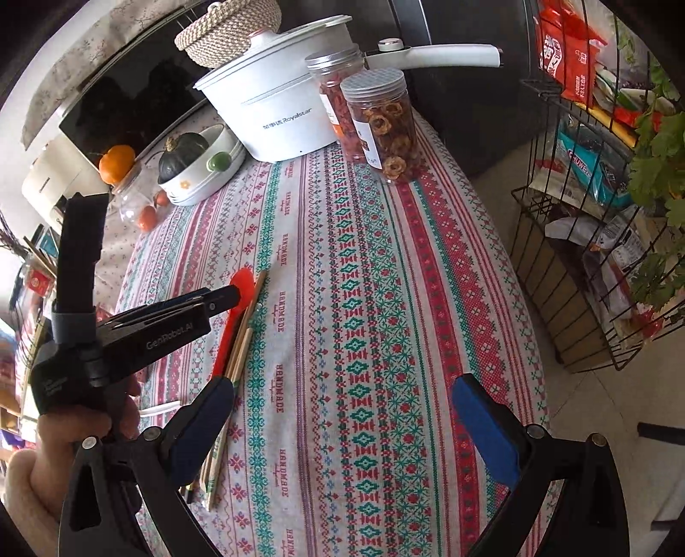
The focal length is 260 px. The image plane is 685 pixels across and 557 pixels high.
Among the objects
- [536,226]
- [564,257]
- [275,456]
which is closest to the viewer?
[275,456]

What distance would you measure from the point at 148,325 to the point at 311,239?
0.188 meters

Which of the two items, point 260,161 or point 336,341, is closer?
point 336,341

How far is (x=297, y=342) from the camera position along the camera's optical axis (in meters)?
0.218

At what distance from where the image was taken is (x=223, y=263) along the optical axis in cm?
29.3

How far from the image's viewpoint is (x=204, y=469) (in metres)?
0.184

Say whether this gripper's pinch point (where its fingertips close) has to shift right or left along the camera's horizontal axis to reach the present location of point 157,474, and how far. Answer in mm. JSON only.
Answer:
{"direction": "left", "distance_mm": 51}

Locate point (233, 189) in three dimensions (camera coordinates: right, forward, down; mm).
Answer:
(-175, 362, -176)

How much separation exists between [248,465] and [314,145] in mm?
369

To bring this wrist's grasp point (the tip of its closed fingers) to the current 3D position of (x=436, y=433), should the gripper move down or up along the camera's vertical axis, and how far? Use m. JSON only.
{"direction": "down", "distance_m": 0.052}

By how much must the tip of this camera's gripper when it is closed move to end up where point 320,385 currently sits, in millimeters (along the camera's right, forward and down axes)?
(-19, 66, 28)

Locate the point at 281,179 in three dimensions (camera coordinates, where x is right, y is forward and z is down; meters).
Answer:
(-0.085, 0.326, -0.166)

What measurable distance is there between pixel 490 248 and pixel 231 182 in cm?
38.7

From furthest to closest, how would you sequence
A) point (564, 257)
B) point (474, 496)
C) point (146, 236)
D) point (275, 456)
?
point (146, 236), point (564, 257), point (275, 456), point (474, 496)

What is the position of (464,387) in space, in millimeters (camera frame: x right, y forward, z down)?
(50, 97, 36)

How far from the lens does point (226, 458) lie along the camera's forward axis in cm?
18.9

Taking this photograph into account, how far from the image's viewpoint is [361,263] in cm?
23.2

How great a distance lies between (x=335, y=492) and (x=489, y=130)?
2.433ft

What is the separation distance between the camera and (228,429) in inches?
7.91

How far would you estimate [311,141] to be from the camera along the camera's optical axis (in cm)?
29.8

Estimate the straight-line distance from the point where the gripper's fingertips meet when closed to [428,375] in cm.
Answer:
7.4

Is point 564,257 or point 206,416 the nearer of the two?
point 206,416

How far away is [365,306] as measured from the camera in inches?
8.35

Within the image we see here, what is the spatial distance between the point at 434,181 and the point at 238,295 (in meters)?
0.221

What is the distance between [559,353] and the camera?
1.110 ft

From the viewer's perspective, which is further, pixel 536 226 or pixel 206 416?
pixel 536 226

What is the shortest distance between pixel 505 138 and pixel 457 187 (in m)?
0.554
